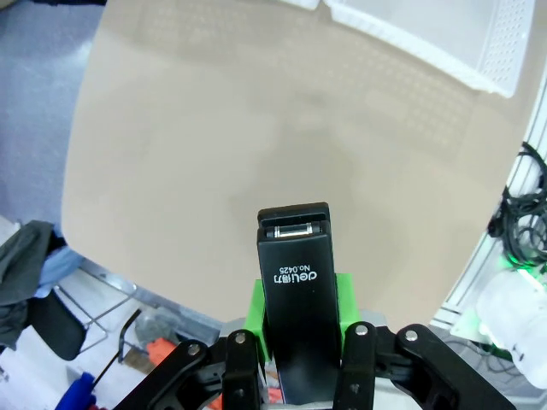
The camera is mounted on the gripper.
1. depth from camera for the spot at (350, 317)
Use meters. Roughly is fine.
0.11 m
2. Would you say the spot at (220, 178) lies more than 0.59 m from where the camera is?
No
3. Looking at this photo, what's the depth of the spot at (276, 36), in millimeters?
318 mm
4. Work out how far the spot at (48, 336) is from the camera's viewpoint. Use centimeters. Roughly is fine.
130 cm
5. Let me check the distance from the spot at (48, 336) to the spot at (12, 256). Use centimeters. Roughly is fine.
54 cm
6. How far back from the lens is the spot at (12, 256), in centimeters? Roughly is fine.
107 cm
